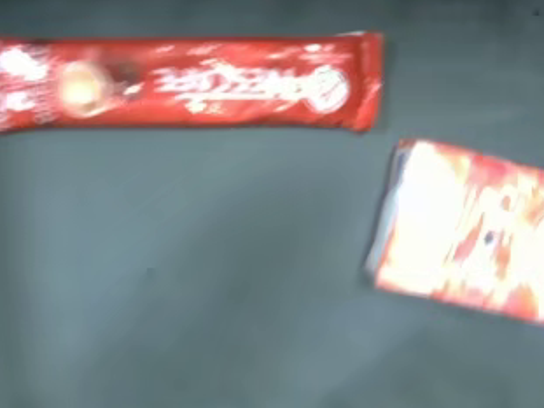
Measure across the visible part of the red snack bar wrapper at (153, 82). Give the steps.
Actual size ≈ 2.9 cm
Opposite edges: (153, 41), (153, 125)
Size in pixels = 125 − 41 = 84 px
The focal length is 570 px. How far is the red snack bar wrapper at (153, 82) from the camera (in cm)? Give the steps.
Depth = focal length × actual size / size in pixels = 570 × 2.9 / 84 = 19.7 cm
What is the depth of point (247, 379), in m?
0.236
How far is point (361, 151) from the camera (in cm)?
21.6
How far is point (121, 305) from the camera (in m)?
0.225
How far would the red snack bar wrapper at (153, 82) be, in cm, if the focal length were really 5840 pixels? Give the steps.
Depth = focal length × actual size / size in pixels = 5840 × 2.9 / 84 = 201.6 cm
